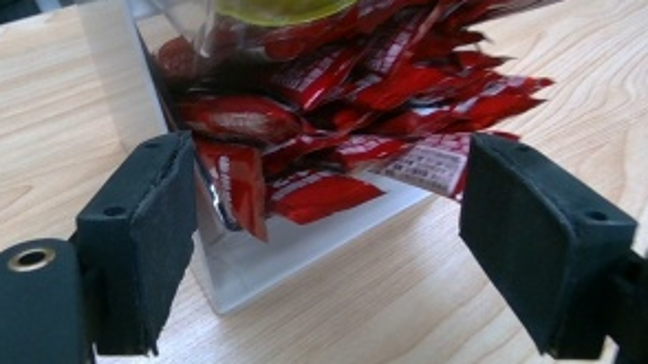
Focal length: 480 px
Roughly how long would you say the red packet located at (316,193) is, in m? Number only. 0.026
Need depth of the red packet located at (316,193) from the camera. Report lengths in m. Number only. 0.134
